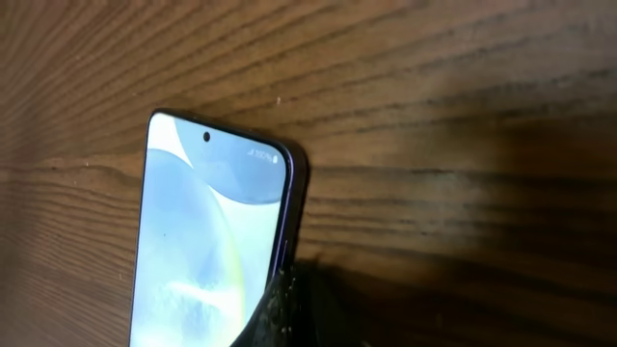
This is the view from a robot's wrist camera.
Find the distance between the spot at pixel (254, 246) and the camera.
1) 6.5 cm
2) 9.6 cm
3) 4.4 cm
4) 14.1 cm
Answer:
2
In this picture, how far from the camera is the spot at pixel (100, 237)?
1) 17.1 cm
2) 8.5 cm
Answer:
1
Less than 10 cm between the lens and the spot at pixel (449, 209)?
1) Yes
2) No
Answer:
1
